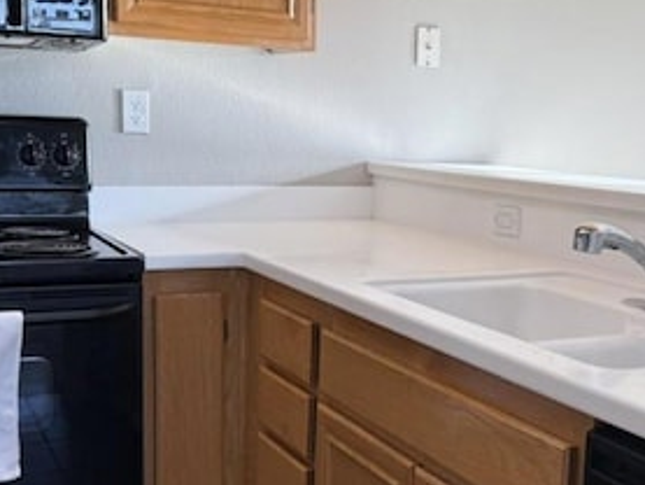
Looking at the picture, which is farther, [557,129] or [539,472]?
[557,129]

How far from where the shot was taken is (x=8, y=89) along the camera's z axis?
2.63 metres

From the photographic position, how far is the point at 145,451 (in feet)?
7.58

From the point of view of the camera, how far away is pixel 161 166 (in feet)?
9.18

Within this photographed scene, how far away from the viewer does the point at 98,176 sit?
2732 millimetres

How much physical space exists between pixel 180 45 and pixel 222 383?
928 millimetres

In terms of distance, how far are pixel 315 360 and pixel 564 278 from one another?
52 cm

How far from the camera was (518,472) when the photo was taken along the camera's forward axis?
1339 millimetres

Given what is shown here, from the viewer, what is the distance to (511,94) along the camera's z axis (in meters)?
3.10

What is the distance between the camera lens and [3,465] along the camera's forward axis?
2084mm

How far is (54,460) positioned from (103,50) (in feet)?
3.43

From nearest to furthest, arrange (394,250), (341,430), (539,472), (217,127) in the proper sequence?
(539,472) < (341,430) < (394,250) < (217,127)

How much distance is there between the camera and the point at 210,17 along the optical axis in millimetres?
2541

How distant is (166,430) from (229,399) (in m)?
0.15

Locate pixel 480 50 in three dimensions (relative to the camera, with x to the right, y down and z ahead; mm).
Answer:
(462, -559, 3055)

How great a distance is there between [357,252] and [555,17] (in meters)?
1.20

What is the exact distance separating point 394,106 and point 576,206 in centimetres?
95

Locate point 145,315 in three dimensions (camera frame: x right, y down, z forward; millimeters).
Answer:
(-368, 156, 2271)

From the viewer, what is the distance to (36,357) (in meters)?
2.15

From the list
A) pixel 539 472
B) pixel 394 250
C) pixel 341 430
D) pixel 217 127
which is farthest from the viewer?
pixel 217 127

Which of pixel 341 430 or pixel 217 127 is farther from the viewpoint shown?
pixel 217 127

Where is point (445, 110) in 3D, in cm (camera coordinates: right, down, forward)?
(36, -38, 305)

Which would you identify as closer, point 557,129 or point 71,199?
point 71,199
